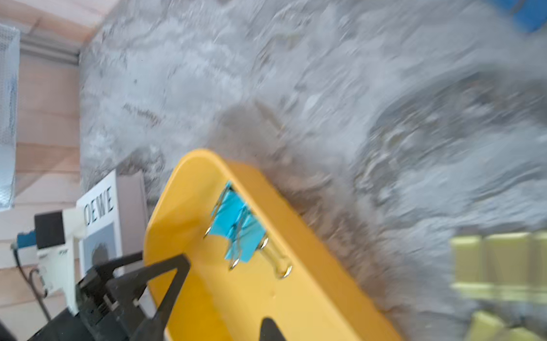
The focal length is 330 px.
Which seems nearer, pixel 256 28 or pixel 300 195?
pixel 300 195

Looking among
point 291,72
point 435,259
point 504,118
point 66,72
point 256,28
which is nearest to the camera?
point 504,118

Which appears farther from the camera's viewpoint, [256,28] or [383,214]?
[256,28]

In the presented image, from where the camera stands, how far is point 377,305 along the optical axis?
0.26 metres

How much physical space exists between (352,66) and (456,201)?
4.47 inches

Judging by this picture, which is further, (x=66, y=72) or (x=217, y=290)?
(x=66, y=72)

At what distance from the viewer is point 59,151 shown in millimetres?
672

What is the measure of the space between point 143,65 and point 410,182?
404 millimetres

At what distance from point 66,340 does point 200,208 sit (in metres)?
0.16

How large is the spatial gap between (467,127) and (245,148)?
18.6 cm

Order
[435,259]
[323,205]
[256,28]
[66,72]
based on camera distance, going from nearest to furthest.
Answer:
[435,259], [323,205], [256,28], [66,72]

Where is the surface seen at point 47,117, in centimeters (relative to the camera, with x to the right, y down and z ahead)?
(-51.8, -11.2, 65.9)

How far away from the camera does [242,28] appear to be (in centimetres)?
34.3

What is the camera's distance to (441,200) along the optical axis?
23.3cm

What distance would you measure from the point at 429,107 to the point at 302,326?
7.33 inches

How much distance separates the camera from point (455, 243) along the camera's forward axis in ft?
0.74

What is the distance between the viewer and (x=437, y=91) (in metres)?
0.23

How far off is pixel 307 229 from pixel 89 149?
0.52 m

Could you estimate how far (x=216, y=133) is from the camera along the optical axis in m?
0.36

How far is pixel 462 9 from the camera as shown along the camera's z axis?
227 mm

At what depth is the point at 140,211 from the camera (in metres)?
0.44

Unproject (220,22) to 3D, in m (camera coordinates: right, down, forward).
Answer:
(-0.064, -0.161, 0.366)

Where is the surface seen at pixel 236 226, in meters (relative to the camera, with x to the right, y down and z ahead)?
(-0.038, 0.050, 0.316)
